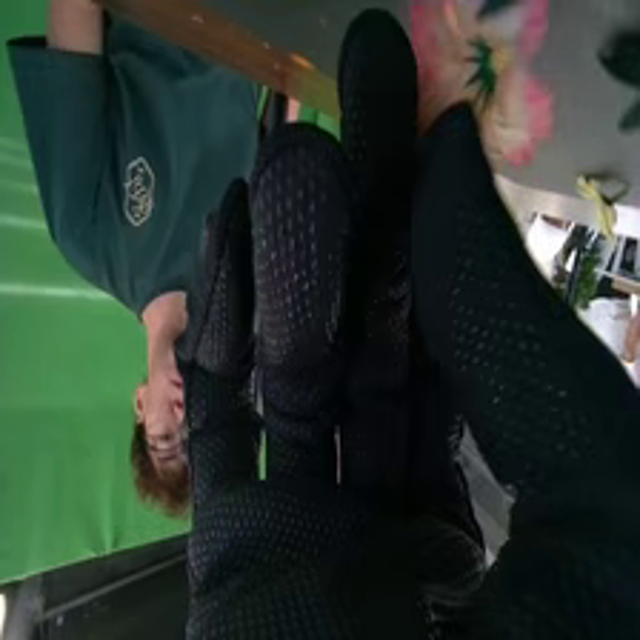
**depth from camera for point 130,441
A rough figure will do.**
Approx. 127 cm

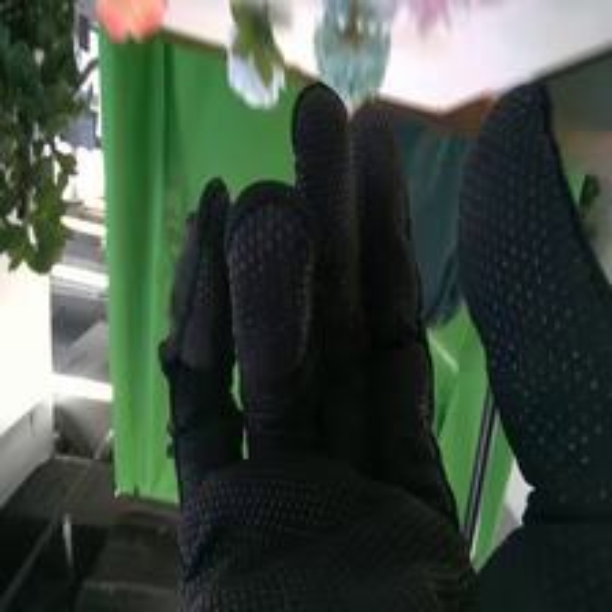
**depth from camera for the pale blue-green flower at 353,53
A rough figure will do.**
Approx. 18 cm

